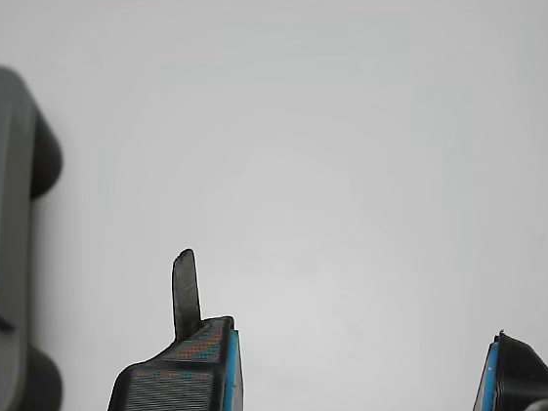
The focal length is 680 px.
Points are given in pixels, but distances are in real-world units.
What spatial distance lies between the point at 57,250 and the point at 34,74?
4.24 inches

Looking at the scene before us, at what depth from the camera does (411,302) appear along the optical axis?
11.15 inches

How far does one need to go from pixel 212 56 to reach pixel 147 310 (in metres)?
0.14

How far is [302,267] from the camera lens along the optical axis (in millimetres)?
292

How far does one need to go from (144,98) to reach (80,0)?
89 millimetres

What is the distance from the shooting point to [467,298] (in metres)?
0.28

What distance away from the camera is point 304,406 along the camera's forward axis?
0.874ft

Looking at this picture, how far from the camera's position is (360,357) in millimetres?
274

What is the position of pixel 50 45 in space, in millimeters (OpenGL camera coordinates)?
(-127, 91, -351)

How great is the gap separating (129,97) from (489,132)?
182 mm

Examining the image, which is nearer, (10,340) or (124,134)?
(10,340)

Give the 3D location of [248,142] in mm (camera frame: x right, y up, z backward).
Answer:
(-12, 30, -319)

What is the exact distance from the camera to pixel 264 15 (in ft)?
1.15

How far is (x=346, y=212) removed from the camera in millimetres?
302

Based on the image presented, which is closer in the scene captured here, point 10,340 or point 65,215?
point 10,340

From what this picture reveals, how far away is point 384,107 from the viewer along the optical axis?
1.063 ft
